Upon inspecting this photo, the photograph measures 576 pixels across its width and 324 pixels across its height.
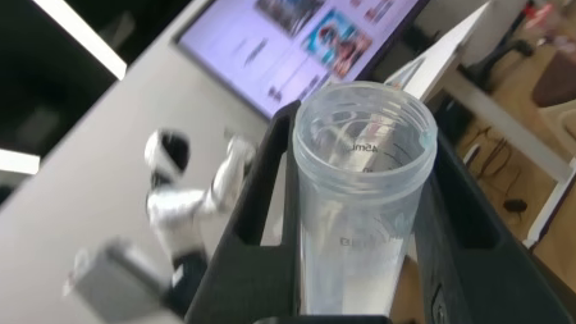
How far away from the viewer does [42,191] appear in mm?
2886

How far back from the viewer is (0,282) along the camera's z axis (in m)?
2.822

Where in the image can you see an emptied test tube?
(352, 214)

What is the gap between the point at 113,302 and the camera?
1.694 meters

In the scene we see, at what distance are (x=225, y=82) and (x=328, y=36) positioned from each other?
761mm

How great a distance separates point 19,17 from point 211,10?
2.242 meters

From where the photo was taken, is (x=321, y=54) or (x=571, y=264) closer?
(x=571, y=264)

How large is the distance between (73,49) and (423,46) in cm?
362.3

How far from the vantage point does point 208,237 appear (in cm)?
286.0

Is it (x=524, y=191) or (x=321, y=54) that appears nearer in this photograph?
(x=524, y=191)

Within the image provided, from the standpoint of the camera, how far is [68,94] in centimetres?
479.9

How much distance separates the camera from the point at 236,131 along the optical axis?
3036 millimetres

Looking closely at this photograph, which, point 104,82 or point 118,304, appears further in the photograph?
point 104,82

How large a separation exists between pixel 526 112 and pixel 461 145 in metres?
0.561

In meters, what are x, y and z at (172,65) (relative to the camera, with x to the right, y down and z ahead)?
(-0.837, -0.701, 3.023)

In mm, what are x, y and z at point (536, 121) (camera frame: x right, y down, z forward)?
(1307, -213, 2068)

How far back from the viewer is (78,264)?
173.5 centimetres

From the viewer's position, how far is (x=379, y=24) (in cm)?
280.7
